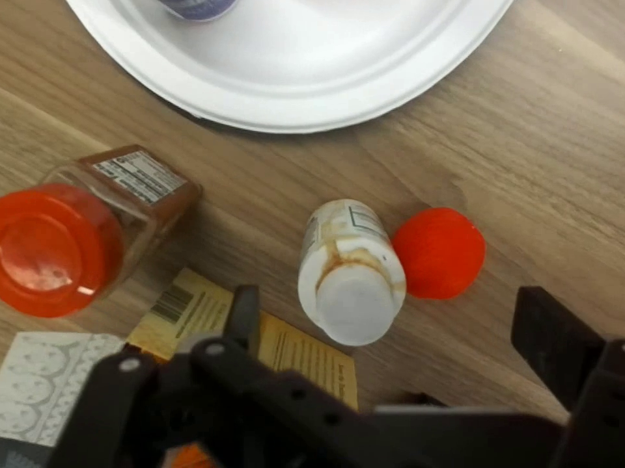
the white bottle seen at (357, 266) to the point at (314, 424) dist (millimeters) ... 94
viewer distance to the white bottle seen at (357, 266) (millimeters) ... 173
distance camera to the point at (122, 261) (millimeters) ... 161
depth at the point at (577, 35) (millimeters) ... 225
depth excess of the point at (282, 248) over the point at (150, 168) (millimeters) ... 42
the point at (314, 424) camera range (millimeters) ... 83
estimated depth of the point at (116, 302) (millimeters) ... 271
